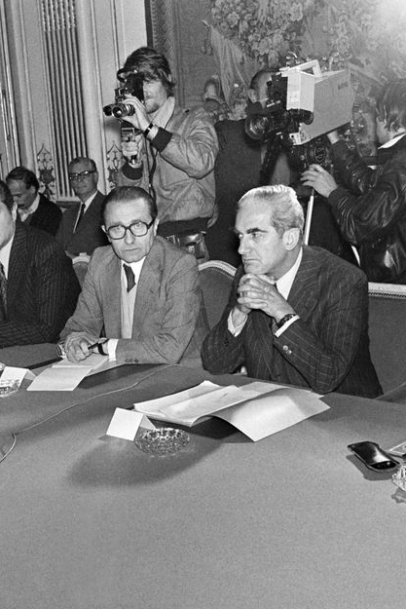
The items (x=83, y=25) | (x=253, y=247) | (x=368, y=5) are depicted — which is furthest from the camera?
(x=83, y=25)

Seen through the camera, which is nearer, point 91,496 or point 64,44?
point 91,496

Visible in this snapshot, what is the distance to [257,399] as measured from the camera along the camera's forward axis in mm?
2171

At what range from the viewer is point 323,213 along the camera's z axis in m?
4.59

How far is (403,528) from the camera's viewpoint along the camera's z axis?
4.73ft

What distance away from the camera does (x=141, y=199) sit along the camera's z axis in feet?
10.4

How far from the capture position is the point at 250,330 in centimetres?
275

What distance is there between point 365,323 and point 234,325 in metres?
0.43

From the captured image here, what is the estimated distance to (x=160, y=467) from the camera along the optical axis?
1.83 metres

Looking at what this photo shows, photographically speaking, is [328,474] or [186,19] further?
[186,19]

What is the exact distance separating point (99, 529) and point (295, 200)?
4.97ft

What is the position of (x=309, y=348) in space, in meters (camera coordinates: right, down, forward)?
(0.32, 0.13, 2.50)

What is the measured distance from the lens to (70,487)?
5.71ft

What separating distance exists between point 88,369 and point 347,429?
3.25 feet

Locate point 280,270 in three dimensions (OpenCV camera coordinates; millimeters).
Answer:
(258, -113, 2753)

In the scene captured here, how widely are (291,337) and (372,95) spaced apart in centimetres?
222

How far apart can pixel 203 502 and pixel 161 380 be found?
93 centimetres

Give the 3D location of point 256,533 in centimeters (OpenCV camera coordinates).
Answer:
(9, 41, 147)

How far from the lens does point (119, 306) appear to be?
3.25 meters

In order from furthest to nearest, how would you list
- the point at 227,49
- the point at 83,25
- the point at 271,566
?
the point at 83,25 → the point at 227,49 → the point at 271,566

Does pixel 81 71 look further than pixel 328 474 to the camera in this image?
Yes

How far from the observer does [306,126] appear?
4.26m

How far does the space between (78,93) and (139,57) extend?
80.6 inches
